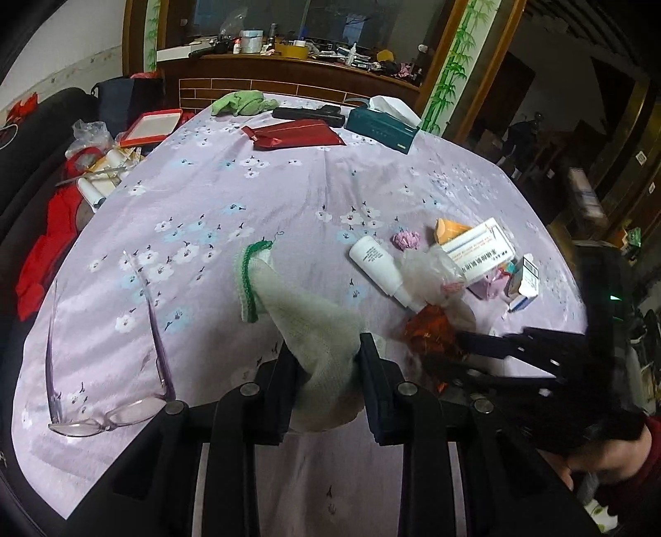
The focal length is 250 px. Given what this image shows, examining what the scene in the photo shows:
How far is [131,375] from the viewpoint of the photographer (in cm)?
14.3

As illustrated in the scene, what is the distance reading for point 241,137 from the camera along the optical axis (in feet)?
1.205

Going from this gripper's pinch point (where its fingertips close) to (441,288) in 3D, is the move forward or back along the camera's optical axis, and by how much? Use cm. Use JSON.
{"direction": "forward", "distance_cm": 6.9}

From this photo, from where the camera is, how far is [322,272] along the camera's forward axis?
0.245m

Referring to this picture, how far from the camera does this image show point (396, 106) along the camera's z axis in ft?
1.437

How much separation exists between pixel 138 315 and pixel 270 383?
0.170 m

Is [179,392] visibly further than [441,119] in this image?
No

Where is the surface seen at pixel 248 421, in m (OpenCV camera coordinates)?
(-0.025, 0.045, 0.066)

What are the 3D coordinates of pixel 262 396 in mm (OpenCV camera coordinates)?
(-22, 40, 76)

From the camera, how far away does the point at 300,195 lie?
0.309 meters

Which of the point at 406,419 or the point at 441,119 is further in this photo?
the point at 441,119

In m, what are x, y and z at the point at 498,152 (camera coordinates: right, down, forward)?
(2.348, -1.702, 2.648)

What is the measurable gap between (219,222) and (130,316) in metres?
0.137

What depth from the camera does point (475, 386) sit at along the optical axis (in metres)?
0.128

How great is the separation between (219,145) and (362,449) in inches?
17.26

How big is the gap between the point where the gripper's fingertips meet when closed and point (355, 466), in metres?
0.108

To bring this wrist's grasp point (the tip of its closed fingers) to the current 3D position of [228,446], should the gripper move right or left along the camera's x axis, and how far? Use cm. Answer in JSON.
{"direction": "left", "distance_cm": 2.6}

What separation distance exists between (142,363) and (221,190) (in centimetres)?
22.2

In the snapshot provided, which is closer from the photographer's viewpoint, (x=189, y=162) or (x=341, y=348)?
(x=341, y=348)

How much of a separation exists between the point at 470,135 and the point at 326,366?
16.272 ft

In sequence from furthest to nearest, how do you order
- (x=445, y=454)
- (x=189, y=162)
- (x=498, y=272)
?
(x=189, y=162)
(x=498, y=272)
(x=445, y=454)

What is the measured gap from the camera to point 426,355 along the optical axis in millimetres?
182

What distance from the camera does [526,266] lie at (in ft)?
0.933

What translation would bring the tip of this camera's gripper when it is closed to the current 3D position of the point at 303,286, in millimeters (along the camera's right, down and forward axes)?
(-23, -25, 101)

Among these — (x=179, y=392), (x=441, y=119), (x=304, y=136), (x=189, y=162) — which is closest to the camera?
(x=179, y=392)

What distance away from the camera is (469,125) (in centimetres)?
92.9

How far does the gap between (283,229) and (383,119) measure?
1.190 feet
